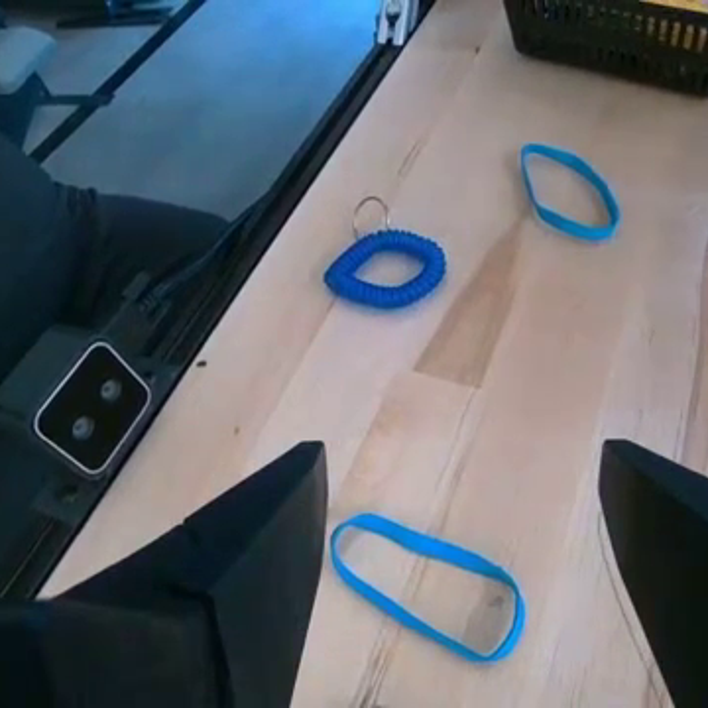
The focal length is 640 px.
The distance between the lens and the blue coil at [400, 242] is 0.319 meters.
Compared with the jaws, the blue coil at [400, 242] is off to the left.
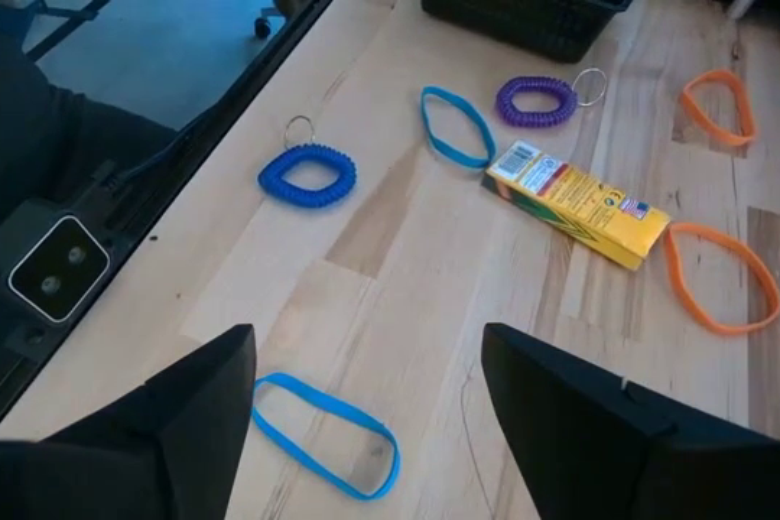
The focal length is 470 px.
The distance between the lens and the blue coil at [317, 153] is 0.293 meters.
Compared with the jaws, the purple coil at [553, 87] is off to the right.
